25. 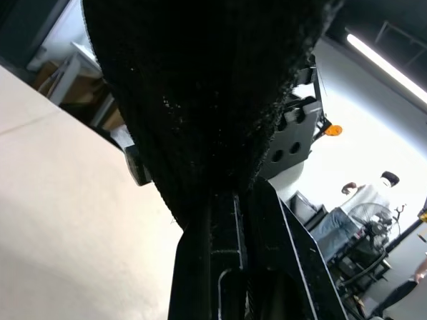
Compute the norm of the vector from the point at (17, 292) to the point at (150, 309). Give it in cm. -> 14.5 cm.
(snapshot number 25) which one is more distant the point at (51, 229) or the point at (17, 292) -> The point at (51, 229).
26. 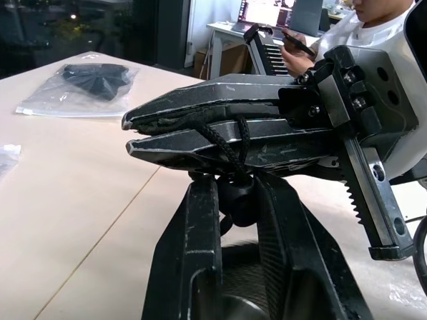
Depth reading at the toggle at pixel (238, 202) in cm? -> 8.8 cm.
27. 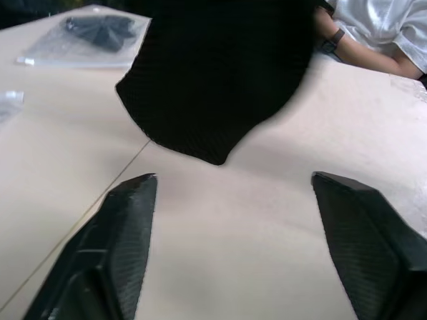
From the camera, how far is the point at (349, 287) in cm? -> 7.6 cm.
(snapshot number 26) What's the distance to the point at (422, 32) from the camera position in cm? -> 9.4 cm.
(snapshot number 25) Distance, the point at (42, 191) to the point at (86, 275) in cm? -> 13.5 cm.
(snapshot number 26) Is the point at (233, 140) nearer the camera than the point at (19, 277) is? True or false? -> True.
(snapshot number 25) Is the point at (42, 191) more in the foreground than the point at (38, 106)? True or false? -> True.
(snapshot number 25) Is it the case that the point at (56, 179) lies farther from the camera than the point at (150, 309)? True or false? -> True.
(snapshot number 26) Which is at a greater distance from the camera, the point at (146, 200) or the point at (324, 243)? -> The point at (146, 200).
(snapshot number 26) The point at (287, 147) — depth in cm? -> 10.3 cm.
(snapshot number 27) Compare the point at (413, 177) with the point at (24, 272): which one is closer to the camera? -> The point at (24, 272).
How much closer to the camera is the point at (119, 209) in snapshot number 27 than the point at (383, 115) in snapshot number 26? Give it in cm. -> 3.3 cm.
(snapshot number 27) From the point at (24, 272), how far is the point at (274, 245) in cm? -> 18.3 cm.
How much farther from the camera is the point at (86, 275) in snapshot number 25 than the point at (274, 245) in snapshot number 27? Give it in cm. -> 8.3 cm.
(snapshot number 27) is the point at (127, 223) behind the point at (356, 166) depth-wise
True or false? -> False.
